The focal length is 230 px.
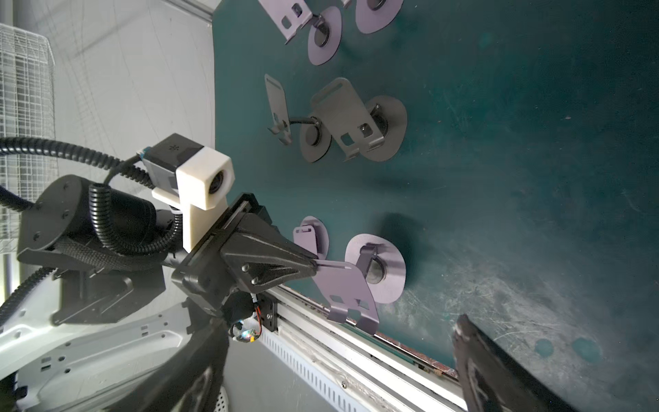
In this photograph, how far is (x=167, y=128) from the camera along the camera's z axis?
66.9 centimetres

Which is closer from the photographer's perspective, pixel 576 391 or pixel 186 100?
pixel 576 391

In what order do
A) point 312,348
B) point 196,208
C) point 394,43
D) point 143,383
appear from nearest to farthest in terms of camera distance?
point 143,383, point 196,208, point 394,43, point 312,348

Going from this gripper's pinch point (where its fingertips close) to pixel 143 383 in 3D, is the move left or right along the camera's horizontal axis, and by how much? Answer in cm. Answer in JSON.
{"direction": "left", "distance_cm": 5.9}

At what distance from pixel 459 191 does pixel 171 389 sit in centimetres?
27.4

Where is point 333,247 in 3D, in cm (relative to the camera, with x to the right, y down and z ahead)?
(-0.6, 7.3, 39.5)

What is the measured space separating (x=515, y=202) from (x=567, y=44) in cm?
13.3

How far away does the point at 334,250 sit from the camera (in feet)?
1.29

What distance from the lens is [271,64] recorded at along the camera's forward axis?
0.52 m

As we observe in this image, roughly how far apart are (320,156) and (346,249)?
0.518ft

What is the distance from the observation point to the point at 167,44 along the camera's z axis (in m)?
0.66

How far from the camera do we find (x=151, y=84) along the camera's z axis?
638 mm

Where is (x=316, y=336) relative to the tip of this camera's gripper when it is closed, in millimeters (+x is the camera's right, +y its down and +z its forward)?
(-42, 182, 331)

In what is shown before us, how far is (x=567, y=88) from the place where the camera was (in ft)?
0.66

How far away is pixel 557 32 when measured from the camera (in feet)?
0.67

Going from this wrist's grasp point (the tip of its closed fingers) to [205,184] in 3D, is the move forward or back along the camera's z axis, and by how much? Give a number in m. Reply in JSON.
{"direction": "forward", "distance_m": 0.057}

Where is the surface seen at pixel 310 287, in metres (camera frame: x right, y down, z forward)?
(-0.051, 0.154, 0.442)

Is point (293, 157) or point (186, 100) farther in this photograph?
point (186, 100)

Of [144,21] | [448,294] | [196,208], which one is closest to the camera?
[196,208]

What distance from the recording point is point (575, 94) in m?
0.20

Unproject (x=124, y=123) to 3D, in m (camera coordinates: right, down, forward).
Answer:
(-0.556, -0.188, 0.604)

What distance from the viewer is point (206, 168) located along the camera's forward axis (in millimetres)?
156

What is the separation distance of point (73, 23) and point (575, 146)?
3.057 feet

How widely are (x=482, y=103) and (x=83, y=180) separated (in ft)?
1.19

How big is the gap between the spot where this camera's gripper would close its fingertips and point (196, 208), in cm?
14.6

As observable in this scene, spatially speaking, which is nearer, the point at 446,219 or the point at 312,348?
the point at 446,219
